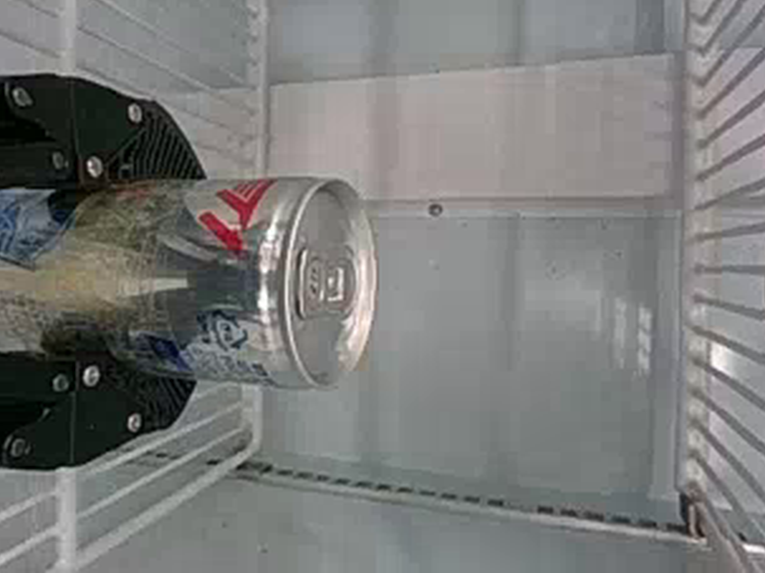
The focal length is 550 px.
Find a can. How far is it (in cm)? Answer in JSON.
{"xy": [203, 276], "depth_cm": 11.9}
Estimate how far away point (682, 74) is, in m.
0.32
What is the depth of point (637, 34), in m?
0.34
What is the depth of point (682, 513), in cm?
29.9
